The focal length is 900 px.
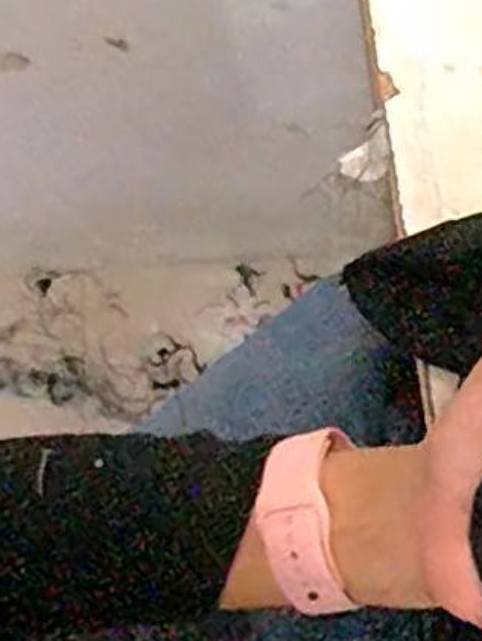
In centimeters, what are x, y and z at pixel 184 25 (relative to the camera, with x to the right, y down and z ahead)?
(-5.3, -28.7, 88.0)

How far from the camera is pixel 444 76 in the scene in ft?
1.384

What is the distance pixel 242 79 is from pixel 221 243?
0.865ft

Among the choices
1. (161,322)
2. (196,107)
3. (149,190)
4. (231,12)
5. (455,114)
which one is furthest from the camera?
(161,322)

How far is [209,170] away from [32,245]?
24.4 cm

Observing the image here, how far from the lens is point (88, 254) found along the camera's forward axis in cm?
115.4

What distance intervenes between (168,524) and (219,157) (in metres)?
0.740

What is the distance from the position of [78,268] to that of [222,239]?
0.606ft

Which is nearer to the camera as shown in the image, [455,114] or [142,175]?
[455,114]

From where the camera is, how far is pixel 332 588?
0.307 metres

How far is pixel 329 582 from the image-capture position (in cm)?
30.6

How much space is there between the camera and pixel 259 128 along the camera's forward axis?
3.257ft

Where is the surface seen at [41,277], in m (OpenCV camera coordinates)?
(-0.244, -0.056, 1.174)

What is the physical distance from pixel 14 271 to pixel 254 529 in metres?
0.907

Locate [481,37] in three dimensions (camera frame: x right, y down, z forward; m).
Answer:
(0.118, -0.140, 0.428)

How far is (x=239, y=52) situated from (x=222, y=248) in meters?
0.308

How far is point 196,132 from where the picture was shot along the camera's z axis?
1010 mm

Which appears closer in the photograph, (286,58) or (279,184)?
(286,58)

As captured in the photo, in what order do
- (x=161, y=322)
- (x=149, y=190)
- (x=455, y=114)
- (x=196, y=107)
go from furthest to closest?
(x=161, y=322) → (x=149, y=190) → (x=196, y=107) → (x=455, y=114)

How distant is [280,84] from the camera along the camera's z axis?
0.924 metres

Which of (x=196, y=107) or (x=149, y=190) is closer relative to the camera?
(x=196, y=107)

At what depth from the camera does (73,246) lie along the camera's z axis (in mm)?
1149

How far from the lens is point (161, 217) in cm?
111.5
